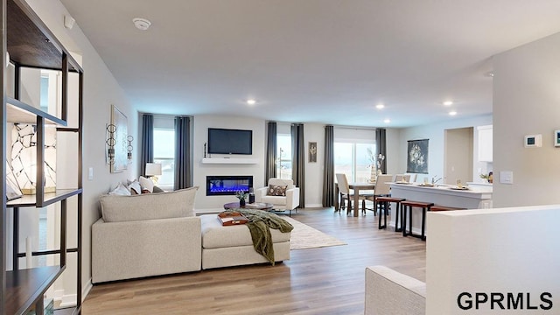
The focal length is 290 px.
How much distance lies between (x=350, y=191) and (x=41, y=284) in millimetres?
7116

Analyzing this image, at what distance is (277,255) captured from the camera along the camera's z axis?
369 centimetres

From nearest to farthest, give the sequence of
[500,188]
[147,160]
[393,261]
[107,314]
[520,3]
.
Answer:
[520,3] → [107,314] → [500,188] → [393,261] → [147,160]

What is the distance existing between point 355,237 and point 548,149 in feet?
9.99

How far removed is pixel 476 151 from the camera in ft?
23.2

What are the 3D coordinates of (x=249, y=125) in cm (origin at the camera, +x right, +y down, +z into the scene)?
(-80, -85, 784)

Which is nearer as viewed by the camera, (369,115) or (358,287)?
(358,287)

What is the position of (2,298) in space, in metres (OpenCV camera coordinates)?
(-0.89, 0.45, 0.94)

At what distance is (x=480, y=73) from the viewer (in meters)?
3.65

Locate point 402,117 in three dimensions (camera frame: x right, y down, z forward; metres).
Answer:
(3.04, -0.98, 7.27)

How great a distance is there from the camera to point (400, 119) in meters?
7.58

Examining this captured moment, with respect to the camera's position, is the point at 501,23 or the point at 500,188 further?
the point at 500,188

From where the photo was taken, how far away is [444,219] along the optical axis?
3.66 feet

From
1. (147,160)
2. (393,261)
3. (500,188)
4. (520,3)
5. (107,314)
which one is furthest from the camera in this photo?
(147,160)

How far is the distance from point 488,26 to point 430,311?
2362 millimetres

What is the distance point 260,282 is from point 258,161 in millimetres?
4904

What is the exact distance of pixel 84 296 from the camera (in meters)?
2.74

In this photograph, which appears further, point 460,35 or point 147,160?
point 147,160

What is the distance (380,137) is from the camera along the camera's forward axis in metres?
9.30

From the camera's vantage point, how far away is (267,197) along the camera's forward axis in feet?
23.2

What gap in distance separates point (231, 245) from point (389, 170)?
23.8ft

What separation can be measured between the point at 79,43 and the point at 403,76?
11.8 feet

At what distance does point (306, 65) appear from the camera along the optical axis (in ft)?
11.2
